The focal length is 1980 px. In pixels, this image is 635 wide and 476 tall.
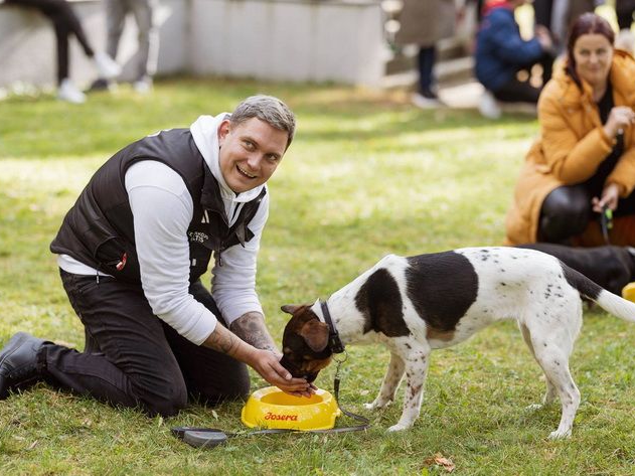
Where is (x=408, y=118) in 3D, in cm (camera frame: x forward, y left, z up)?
(2514, -115, 152)

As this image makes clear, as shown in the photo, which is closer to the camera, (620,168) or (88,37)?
(620,168)

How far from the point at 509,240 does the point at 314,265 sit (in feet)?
4.59

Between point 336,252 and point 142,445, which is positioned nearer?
point 142,445

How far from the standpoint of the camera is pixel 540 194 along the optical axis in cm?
1289

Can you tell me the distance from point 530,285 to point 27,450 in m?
2.25

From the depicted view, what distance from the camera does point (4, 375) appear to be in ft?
29.9

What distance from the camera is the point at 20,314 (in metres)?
11.5

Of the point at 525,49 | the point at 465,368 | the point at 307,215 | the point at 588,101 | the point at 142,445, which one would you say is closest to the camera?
the point at 142,445

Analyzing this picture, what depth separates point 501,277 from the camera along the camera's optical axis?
338 inches

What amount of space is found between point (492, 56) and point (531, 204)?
12.1m

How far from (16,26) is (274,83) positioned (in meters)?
5.47

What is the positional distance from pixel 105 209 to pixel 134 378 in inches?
31.0

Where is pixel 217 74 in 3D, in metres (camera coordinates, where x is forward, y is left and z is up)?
(29.98, 1.51, 2.46)

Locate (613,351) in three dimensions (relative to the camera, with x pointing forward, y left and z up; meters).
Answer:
(10.87, -1.62, -0.62)

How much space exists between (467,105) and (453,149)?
18.3 ft

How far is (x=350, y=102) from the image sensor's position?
88.5 ft

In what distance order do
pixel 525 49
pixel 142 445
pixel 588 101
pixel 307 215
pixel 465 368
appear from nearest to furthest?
1. pixel 142 445
2. pixel 465 368
3. pixel 588 101
4. pixel 307 215
5. pixel 525 49

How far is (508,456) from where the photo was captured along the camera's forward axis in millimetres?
8096

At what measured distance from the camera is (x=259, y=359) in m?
8.47

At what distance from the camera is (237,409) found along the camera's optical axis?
370 inches

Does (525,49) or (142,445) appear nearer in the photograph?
(142,445)

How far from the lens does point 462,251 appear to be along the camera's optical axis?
8853 millimetres
